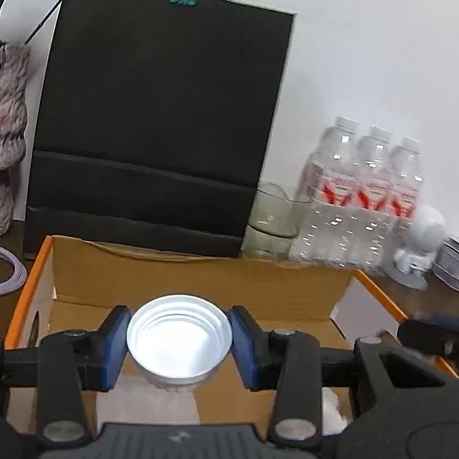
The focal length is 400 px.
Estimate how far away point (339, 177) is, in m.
0.512
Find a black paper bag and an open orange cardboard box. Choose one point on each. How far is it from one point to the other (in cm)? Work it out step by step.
Black paper bag: at (157, 128), depth ~ 41.3 cm
Open orange cardboard box: at (194, 281), depth ~ 38.2 cm
Difference across the image ~ 16.2 cm
Depth difference = 41.3 - 38.2 = 3.1 cm
Total distance = sqrt(difference across the image**2 + depth difference**2) = sqrt(16.2**2 + 3.1**2) = 16.5 cm
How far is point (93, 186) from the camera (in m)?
0.425
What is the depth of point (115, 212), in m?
0.438
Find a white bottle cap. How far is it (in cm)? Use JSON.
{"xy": [179, 342], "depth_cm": 12.9}
